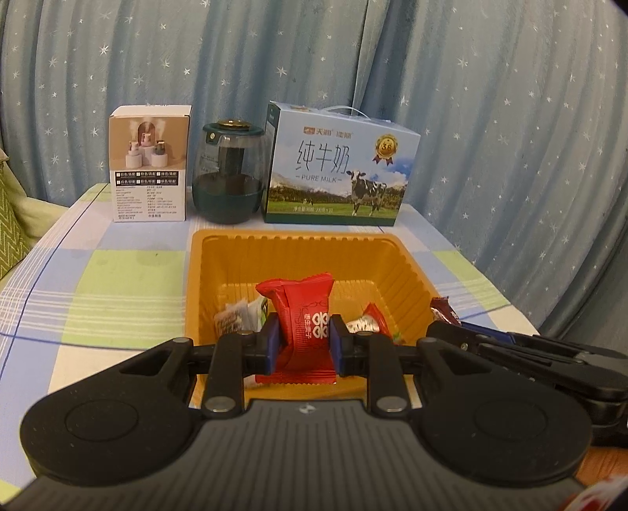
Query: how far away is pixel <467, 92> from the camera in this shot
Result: Roughly 24.1 inches.
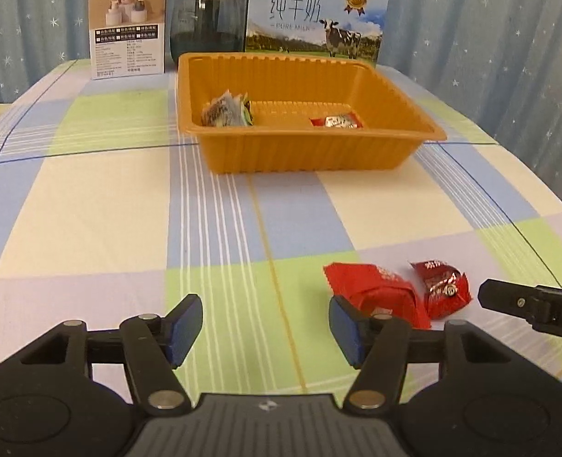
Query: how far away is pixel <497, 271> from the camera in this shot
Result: Roughly 11.0 inches.
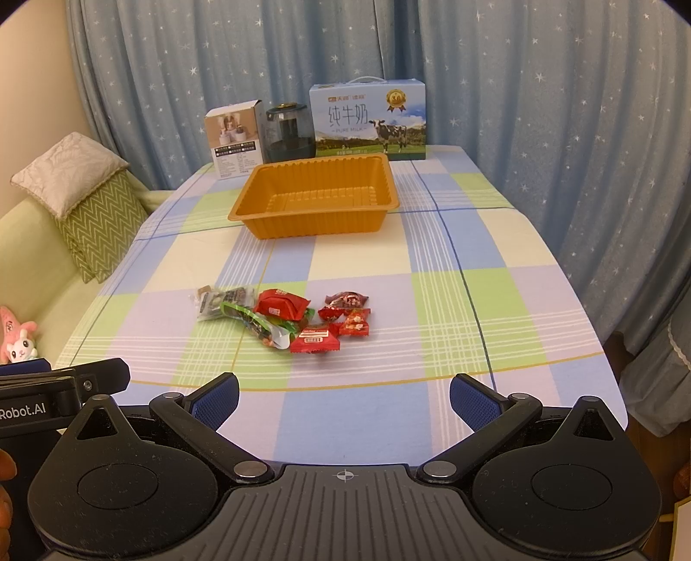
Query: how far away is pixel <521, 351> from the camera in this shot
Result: Roughly 13.3 inches.
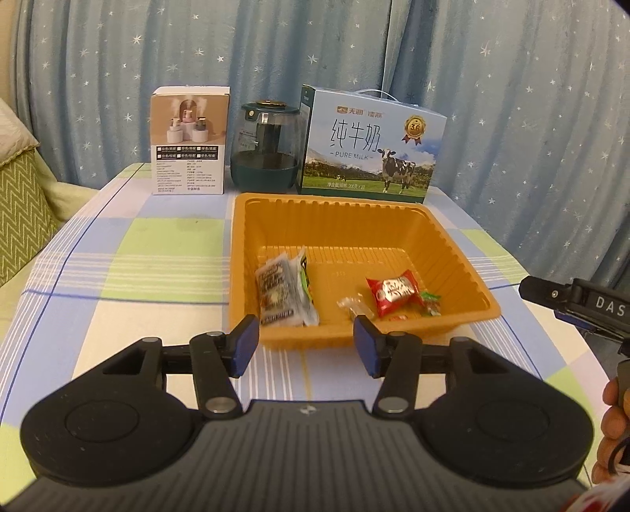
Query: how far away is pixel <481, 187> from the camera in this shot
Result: Roughly 30.4 inches.
